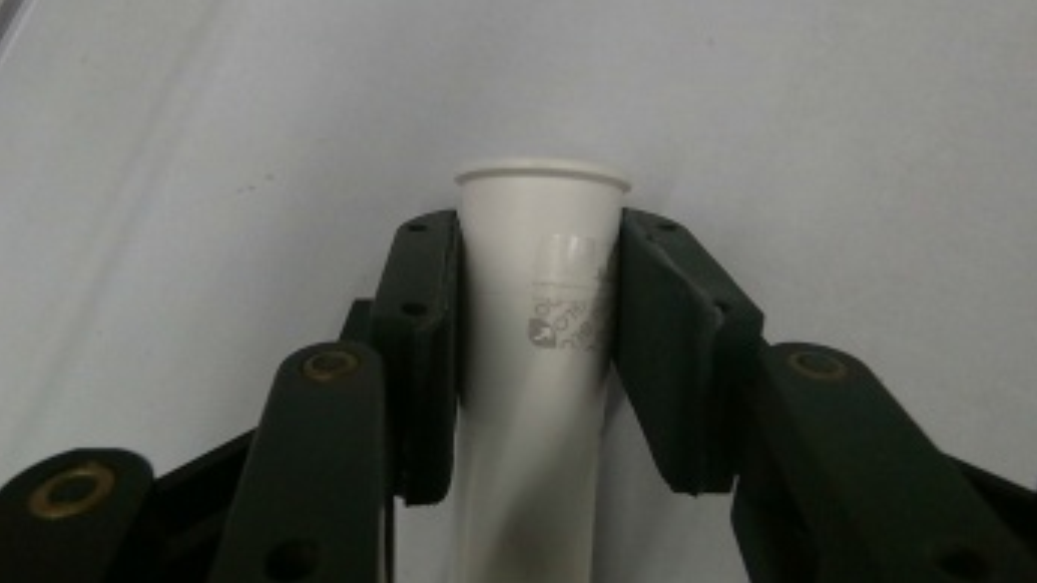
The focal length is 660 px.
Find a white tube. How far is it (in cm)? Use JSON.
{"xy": [539, 205], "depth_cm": 9.1}
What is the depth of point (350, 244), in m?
0.117
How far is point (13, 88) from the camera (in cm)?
12.5
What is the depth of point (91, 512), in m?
0.055
